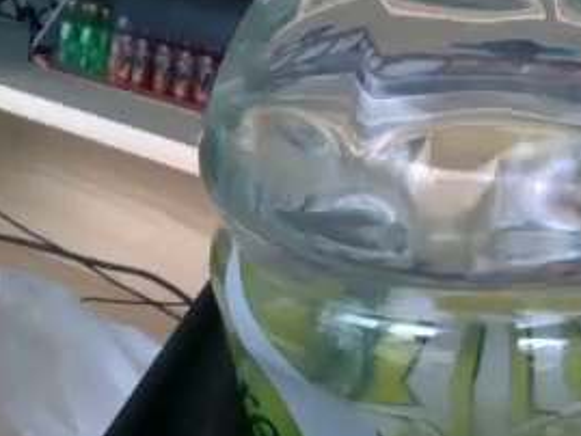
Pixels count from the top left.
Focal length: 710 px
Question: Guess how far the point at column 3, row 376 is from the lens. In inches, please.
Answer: 13.6 inches.

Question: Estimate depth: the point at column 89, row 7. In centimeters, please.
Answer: 207.4 centimeters.

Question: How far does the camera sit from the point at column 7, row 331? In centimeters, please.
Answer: 35.7 centimeters.

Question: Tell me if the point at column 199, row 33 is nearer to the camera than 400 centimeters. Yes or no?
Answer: Yes.

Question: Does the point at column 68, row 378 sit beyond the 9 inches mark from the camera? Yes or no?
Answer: Yes.

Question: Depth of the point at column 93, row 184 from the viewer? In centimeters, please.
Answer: 71.1 centimeters.

